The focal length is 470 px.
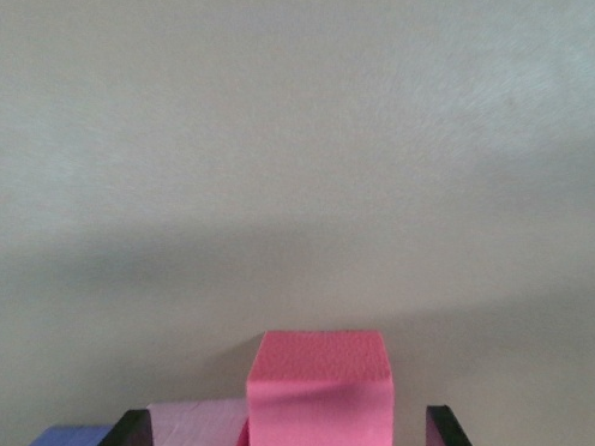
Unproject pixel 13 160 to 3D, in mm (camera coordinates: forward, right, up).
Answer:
(243, -143, 32)

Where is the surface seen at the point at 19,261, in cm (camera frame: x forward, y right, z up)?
(24.9, -14.6, -2.1)

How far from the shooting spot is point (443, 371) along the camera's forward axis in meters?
0.235

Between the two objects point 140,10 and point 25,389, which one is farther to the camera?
point 25,389

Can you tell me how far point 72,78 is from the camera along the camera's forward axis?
0.235m

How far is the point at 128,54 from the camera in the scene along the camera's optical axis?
23.1cm

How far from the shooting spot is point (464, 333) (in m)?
0.232

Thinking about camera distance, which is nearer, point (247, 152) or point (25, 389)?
point (247, 152)

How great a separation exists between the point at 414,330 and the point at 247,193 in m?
0.110

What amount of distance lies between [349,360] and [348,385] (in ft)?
0.074

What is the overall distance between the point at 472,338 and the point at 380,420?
8.4cm

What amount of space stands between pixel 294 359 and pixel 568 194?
15.4 centimetres

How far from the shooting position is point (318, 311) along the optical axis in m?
0.237

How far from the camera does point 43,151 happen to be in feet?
0.790

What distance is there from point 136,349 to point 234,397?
5.9 cm

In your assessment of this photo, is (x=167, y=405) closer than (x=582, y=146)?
No

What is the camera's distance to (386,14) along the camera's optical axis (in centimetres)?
21.8

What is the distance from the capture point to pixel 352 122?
0.225m

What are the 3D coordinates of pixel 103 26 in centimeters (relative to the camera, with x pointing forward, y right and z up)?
(23.1, -9.3, 9.4)

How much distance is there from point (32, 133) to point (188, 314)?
12.0 centimetres

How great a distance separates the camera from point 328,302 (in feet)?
0.773
